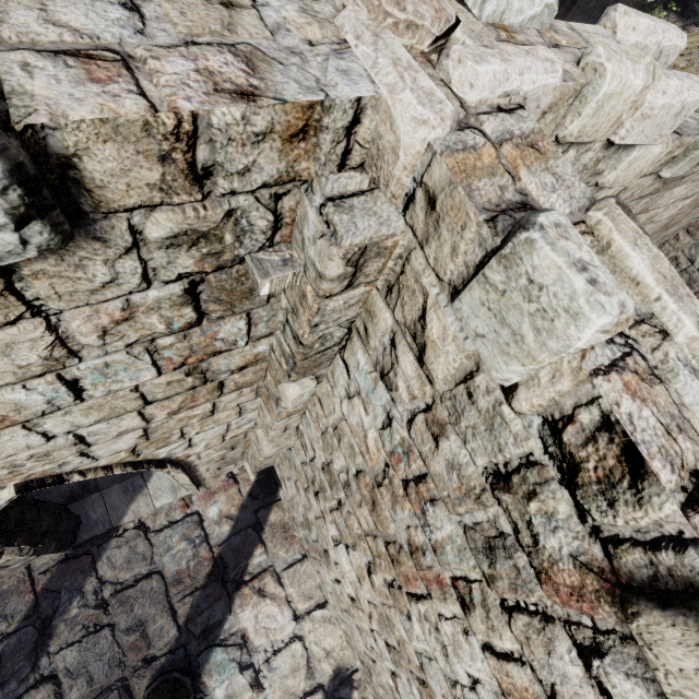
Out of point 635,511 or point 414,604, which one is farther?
point 414,604

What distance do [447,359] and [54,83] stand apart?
1.60 metres

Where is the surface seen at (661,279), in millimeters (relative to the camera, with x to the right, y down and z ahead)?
(1072, -242, 1201)

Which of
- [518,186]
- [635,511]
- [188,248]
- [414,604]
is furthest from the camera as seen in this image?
[414,604]

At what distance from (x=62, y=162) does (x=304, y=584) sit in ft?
23.9

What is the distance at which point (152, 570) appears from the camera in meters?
5.96

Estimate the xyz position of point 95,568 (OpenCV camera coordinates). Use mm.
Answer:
(-4220, 3639, 5809)

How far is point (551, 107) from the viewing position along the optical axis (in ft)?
6.10

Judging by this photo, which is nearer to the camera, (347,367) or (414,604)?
(347,367)

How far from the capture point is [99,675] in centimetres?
528

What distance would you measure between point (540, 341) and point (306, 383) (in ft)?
6.16

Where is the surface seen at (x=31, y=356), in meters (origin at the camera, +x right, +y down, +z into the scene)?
(-1.43, 0.03, 1.57)

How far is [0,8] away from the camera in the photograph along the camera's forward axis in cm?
105

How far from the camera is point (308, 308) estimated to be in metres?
1.85

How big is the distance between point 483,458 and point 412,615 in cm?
212

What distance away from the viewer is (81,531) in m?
5.89

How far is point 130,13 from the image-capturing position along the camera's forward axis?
3.85 feet

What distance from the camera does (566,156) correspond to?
235 cm

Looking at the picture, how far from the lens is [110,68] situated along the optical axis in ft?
3.45

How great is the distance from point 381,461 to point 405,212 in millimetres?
1685

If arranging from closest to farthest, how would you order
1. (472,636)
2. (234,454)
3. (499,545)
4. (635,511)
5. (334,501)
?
(635,511)
(499,545)
(472,636)
(334,501)
(234,454)

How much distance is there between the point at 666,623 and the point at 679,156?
4124mm

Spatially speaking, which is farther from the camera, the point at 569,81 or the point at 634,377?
the point at 569,81
